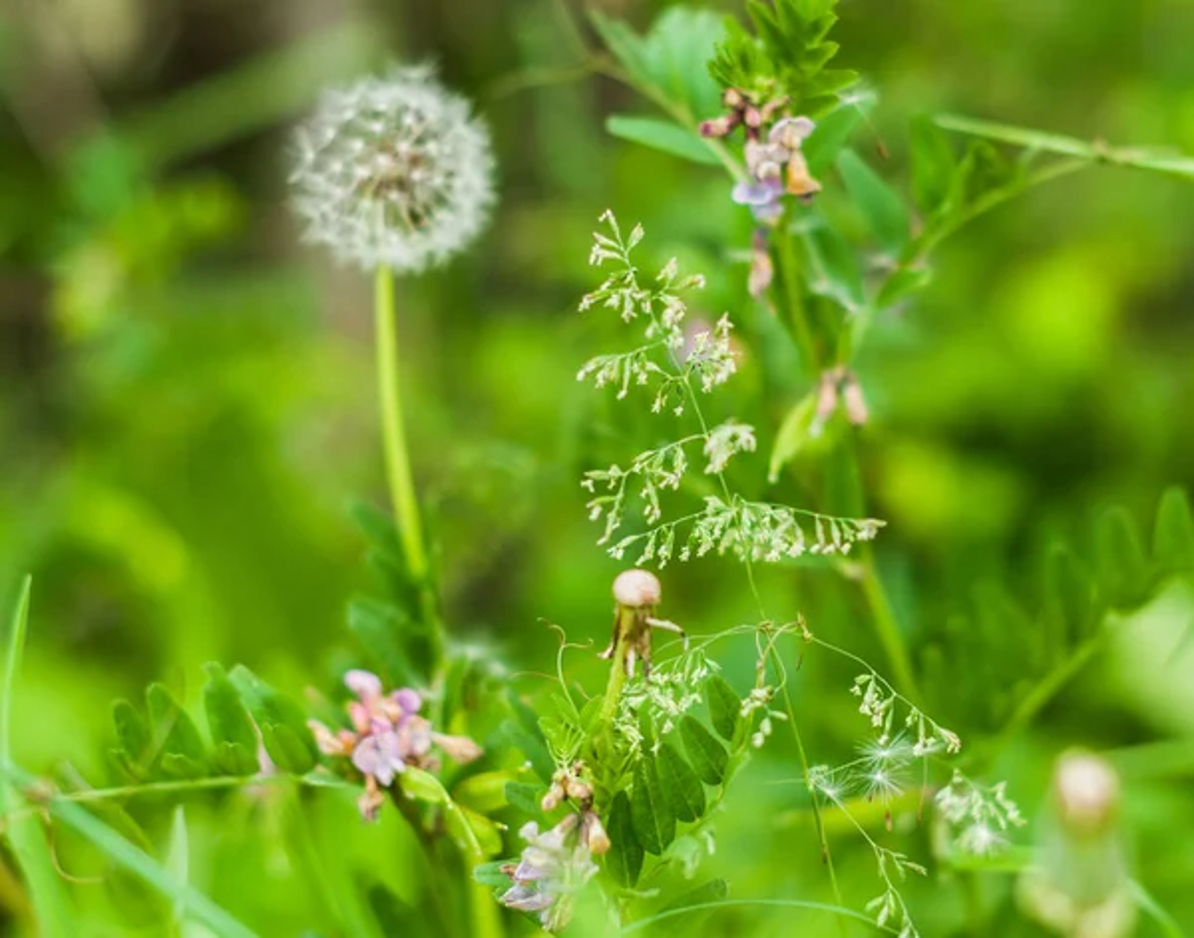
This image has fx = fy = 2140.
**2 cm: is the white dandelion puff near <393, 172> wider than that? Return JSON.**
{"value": true}

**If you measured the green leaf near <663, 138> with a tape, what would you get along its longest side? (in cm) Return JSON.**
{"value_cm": 2.6}

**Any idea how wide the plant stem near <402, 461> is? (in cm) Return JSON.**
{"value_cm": 0.5}

